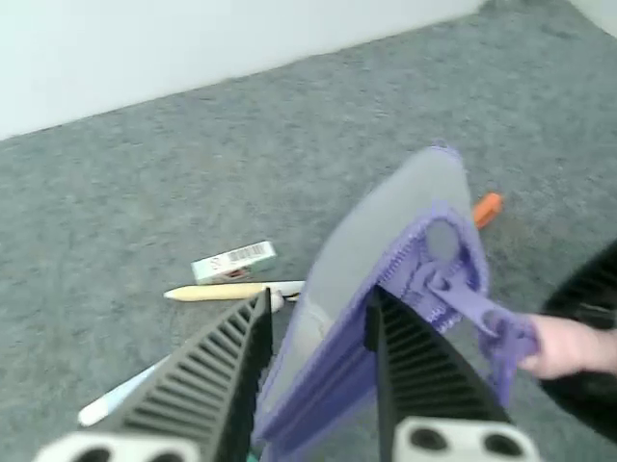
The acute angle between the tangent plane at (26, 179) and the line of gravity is 90 degrees.
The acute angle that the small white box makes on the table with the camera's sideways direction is 21 degrees.
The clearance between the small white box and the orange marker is 6.6 inches.
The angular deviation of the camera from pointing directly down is 37 degrees.
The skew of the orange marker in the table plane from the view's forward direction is 42 degrees.
